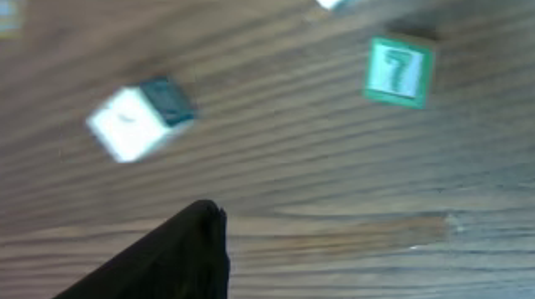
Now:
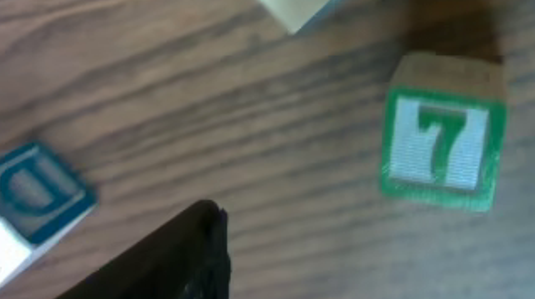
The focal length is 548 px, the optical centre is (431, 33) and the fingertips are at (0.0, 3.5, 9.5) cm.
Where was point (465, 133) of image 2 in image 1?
[410, 67]
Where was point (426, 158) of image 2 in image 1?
[388, 79]
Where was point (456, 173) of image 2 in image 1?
[404, 89]
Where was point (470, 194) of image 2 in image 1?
[411, 98]
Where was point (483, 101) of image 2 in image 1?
[422, 50]
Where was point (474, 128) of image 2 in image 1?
[415, 64]
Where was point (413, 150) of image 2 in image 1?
[381, 74]
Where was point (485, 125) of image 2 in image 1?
[421, 63]
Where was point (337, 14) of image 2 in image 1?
[349, 8]
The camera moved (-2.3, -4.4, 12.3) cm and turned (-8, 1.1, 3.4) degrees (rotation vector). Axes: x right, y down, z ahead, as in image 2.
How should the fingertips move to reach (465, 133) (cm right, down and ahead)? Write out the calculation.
Match in image 1: (410, 67)
Lens distortion: small
With the camera's turn undone = (410, 67) rotated by (8, -1.1, -3.4) degrees = (399, -8)
Shift in y = -8 - 133 = -141 px
Pixels from centre = -8 - 33 = -41 px
Depth = (focal length * move down - pixels from centre * move ahead) / shift = (548 * (-4.4) - (-41) * 12.3) / (-141) = (-2411.2 - (-504.3)) / (-141) = -1906.9 / (-141) = 13.5 cm
Right of the camera = (x - centre x) * depth / focal length = (465 - 431) * 13.5 / 548 = 0.8 cm
Down from the camera = (y - centre y) * depth / focal length = (133 - 33) * 13.5 / 548 = 2.5 cm
Offset = (right, down, depth) - fingertips = (0.8, 2.5, 13.5) - (0.0, 3.5, 9.5) = (0.8, -1.0, 4.0) cm
Would the fingertips close on that exact spot? no
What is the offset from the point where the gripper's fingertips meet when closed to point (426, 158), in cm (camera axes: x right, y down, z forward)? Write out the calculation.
Match in image 1: (388, 79)
Lens distortion: small
With the camera's turn undone = (388, 79) rotated by (8, -1.1, -3.4) degrees = (378, 5)
Shift in y = 5 - 158 = -153 px
Pixels from centre = 5 - 33 = -28 px
Depth = (focal length * move down - pixels from centre * move ahead) / shift = (548 * (-4.4) - (-28) * 12.3) / (-153) = (-2411.2 - (-344.4)) / (-153) = -2066.8 / (-153) = 13.5 cm
Right of the camera = (x - centre x) * depth / focal length = (426 - 431) * 13.5 / 548 = -0.1 cm
Down from the camera = (y - centre y) * depth / focal length = (158 - 33) * 13.5 / 548 = 3.1 cm
Offset = (right, down, depth) - fingertips = (-0.1, 3.1, 13.5) - (0.0, 3.5, 9.5) = (-0.1, -0.4, 4.0) cm
Would the fingertips close on that exact spot? no
